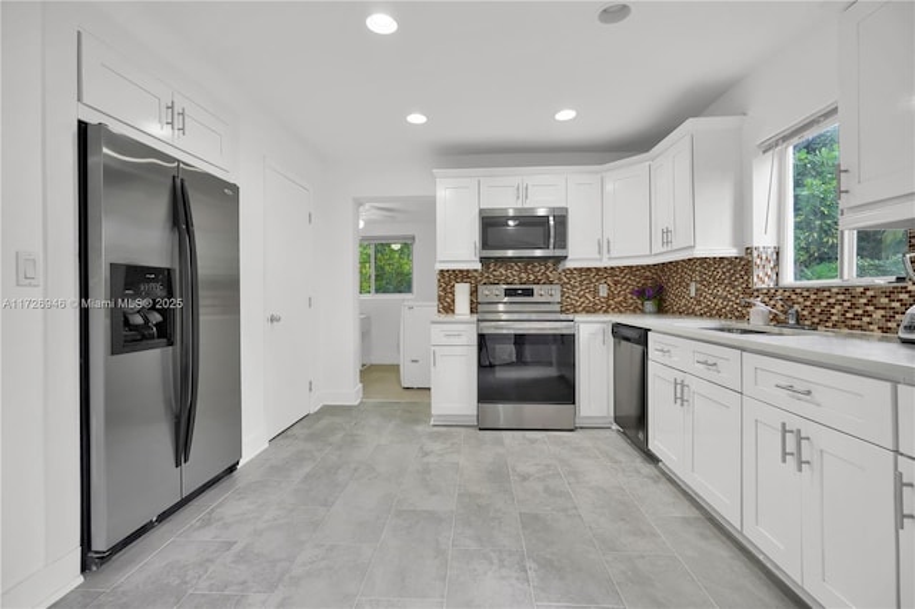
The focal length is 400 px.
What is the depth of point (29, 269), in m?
1.375
